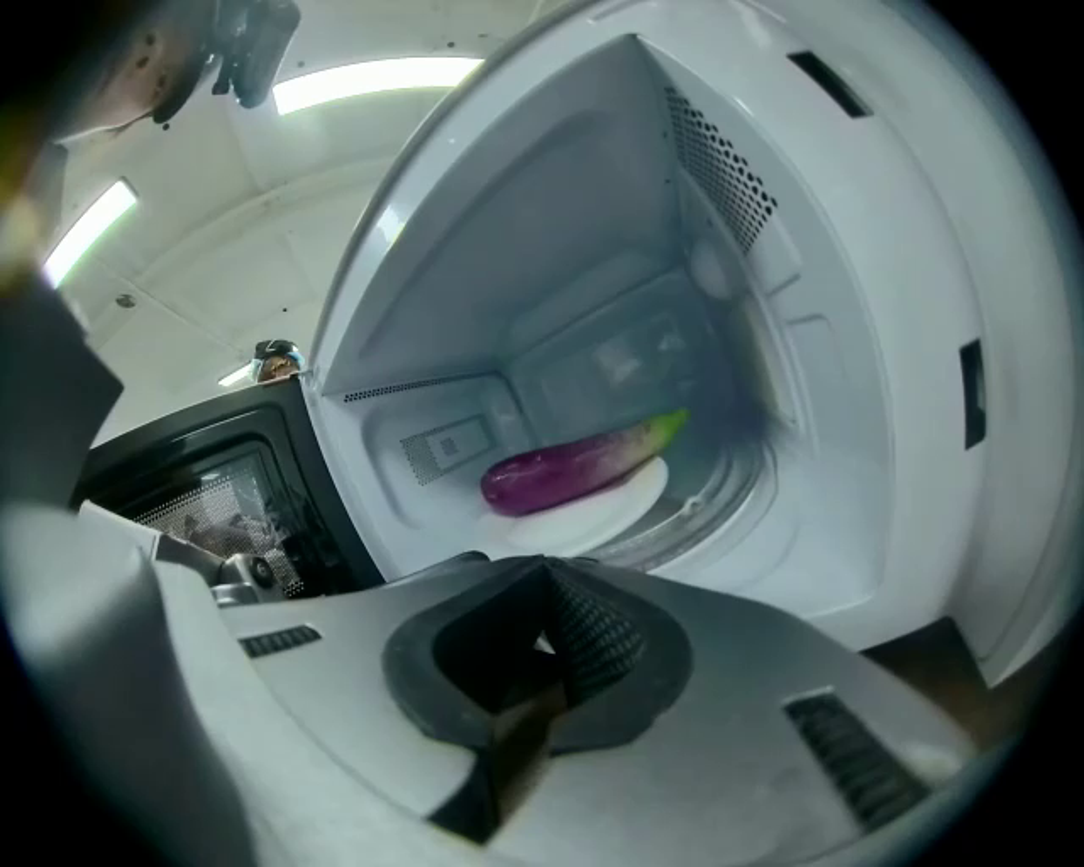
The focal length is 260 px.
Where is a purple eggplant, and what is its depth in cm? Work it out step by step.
Position in the image: (547, 476)
Opposite edges: (483, 495), (667, 443)
Size in pixels = √((667 - 483)² + (495 - 443)²) = 191 px
Physical size ≈ 13.4 cm
Distance from the camera = focal length × physical size / size in pixels = 260 × 13.4 / 191 = 18.2 cm
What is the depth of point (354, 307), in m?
0.107
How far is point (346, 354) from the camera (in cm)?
14.0
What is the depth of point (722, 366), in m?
0.231
